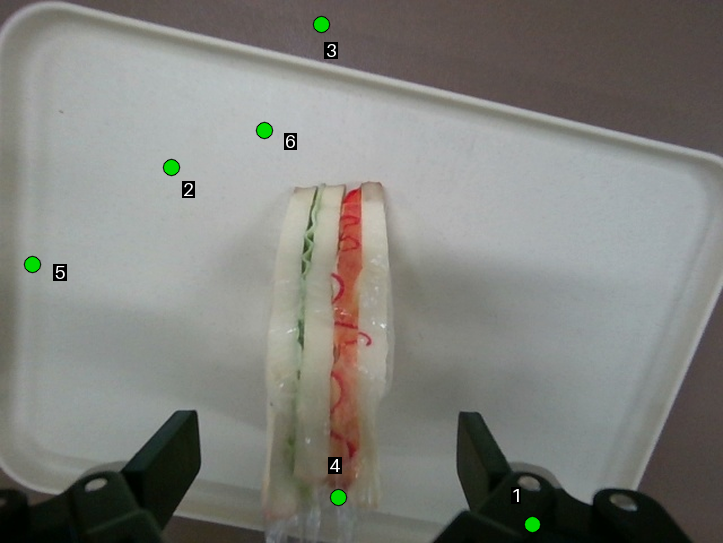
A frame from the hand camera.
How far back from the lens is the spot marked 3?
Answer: 210 millimetres
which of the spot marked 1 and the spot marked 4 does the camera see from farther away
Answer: the spot marked 4
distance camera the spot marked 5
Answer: 238 millimetres
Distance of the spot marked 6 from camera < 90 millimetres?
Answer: no
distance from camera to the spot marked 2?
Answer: 226 millimetres
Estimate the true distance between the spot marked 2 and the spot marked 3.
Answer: 104 millimetres
